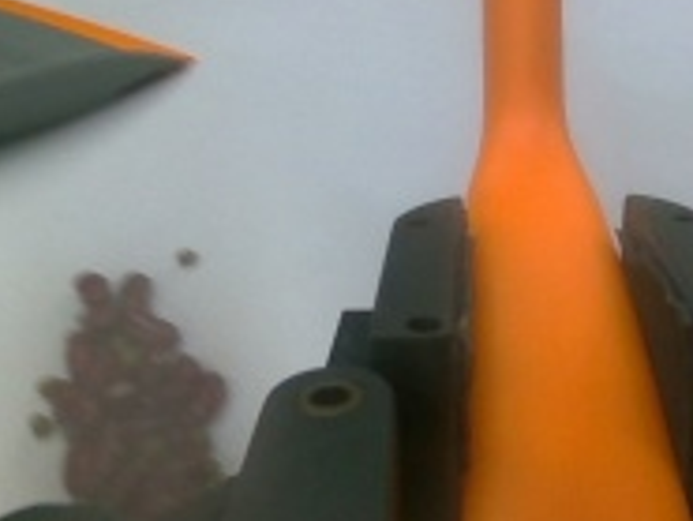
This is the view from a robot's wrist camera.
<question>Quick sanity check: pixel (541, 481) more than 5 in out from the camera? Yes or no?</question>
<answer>No</answer>
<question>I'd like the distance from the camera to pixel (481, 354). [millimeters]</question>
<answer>Roughly 85 mm.</answer>
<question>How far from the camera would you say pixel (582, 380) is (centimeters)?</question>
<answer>7.9 cm, roughly.</answer>
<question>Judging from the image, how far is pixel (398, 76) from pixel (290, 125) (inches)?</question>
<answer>Looks like 1.8 in.</answer>
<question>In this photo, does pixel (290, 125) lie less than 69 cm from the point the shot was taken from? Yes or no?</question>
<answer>Yes</answer>
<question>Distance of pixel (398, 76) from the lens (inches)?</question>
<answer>Close to 11.8 in.</answer>
